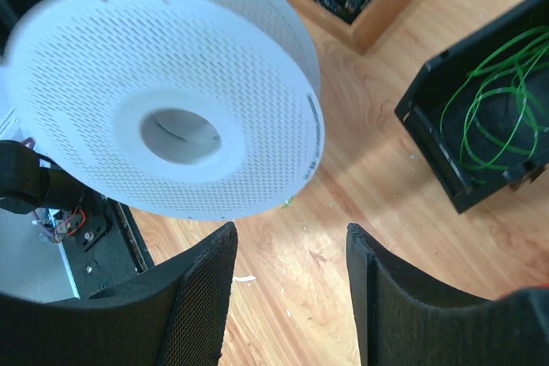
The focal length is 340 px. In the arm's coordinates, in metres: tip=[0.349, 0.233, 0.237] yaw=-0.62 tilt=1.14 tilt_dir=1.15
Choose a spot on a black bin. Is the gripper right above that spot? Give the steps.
Black bin: pixel (533, 142)
Going straight down, the gripper lands at: (384, 252)
Gap right in the picture: about 0.142 m
Gap up in the picture: about 0.095 m
Picture right, in the arm's axes = (cos(yaw), sin(yaw)) = (cos(-0.62), sin(-0.62)) = (0.814, -0.581)
Picture up, in the arm's axes = (-sin(yaw), cos(yaw)) = (0.581, 0.814)
Move = gap right * picture right + gap up * picture up = 0.142 * (0.814, -0.581) + 0.095 * (0.581, 0.814) = (0.171, -0.005) m
Goal = tip + move = (0.349, 0.233) + (0.171, -0.005) = (0.520, 0.228) m
Length of the move = sqrt(0.171^2 + (-0.005)^2) = 0.171 m
Lined up (within 0.02 m)? 0.171 >= 0.02, so no
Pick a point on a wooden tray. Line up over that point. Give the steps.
Wooden tray: pixel (359, 35)
Going straight down, the gripper lands at: (384, 252)
Gap right in the picture: about -0.008 m
Gap up in the picture: about 0.230 m
Picture right, in the arm's axes = (cos(yaw), sin(yaw)) = (cos(-0.62), sin(-0.62)) = (0.814, -0.581)
Picture up, in the arm's axes = (-sin(yaw), cos(yaw)) = (0.581, 0.814)
Move = gap right * picture right + gap up * picture up = -0.008 * (0.814, -0.581) + 0.230 * (0.581, 0.814) = (0.127, 0.192) m
Goal = tip + move = (0.349, 0.233) + (0.127, 0.192) = (0.476, 0.425) m
Length of the move = sqrt(0.127^2 + 0.192^2) = 0.230 m
Lined up already (within 0.02 m)? 0.230 >= 0.02, so no
